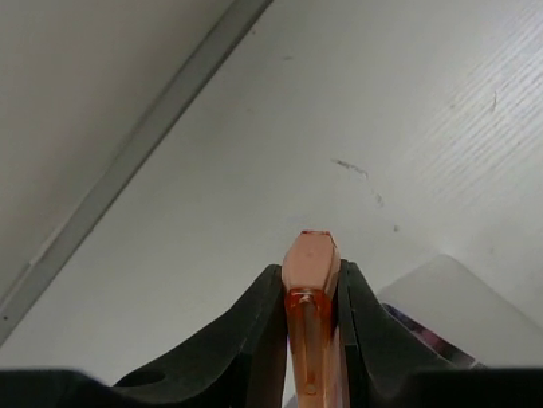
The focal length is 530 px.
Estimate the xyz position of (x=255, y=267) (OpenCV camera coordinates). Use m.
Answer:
(-0.011, 0.046, 0.384)

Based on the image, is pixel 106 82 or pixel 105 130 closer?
pixel 106 82

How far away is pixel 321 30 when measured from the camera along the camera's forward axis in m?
0.350

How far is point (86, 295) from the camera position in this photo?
1.525 ft

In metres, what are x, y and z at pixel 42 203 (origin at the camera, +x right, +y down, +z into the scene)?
(-0.184, 0.000, 0.451)

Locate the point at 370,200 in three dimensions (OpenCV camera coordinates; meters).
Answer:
(0.064, -0.002, 0.339)

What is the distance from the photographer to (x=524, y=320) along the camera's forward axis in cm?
29.4

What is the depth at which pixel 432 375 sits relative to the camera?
3.2cm

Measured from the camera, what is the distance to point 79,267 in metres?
0.467

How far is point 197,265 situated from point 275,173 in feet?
0.313

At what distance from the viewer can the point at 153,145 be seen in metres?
0.428

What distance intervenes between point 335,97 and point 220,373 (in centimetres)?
29.2

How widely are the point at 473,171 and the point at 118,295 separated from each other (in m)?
0.298

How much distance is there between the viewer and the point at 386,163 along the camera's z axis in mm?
333

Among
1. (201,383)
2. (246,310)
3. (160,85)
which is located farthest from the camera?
(160,85)

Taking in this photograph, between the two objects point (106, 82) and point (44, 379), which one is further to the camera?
point (106, 82)

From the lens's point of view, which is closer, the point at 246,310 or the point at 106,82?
the point at 246,310

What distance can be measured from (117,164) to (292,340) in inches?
13.85

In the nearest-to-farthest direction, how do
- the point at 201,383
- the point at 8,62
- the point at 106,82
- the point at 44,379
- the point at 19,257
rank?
the point at 44,379 → the point at 201,383 → the point at 8,62 → the point at 106,82 → the point at 19,257

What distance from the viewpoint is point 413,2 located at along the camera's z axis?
0.320 metres

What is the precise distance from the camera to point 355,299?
0.366ft

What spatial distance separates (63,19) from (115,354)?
10.58 inches
